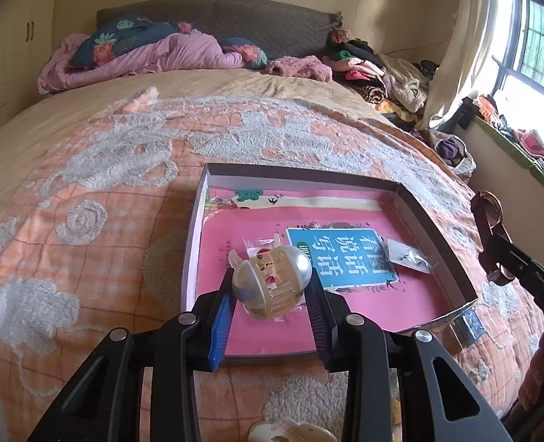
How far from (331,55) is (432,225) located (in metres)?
1.85

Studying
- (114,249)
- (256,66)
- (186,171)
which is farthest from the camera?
(256,66)

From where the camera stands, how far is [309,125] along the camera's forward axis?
1.822 feet

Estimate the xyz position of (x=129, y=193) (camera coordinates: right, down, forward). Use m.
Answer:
(-0.183, -0.035, 0.259)

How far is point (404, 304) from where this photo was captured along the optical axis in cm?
21.1

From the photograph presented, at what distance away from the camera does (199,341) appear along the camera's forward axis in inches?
2.62

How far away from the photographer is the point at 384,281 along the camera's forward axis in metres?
0.23

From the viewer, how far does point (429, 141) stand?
4.134 feet

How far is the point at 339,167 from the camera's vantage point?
1.347 ft

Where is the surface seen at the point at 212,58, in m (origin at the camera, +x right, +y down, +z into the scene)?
(-0.338, -0.936, 1.075)

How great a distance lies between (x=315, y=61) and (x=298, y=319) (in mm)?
1649

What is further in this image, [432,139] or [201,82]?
[432,139]

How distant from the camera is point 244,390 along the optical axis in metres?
0.14

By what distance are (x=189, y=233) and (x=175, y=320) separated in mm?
135

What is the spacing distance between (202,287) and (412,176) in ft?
1.62

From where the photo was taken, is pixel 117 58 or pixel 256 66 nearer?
pixel 117 58

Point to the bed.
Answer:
(81, 212)

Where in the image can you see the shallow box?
[423, 226]

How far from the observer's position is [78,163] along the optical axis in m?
0.30
